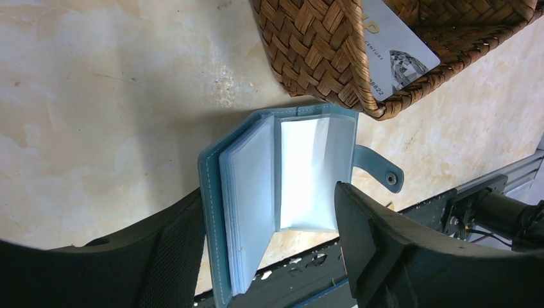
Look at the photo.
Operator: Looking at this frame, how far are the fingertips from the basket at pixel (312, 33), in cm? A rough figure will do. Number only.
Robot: 8
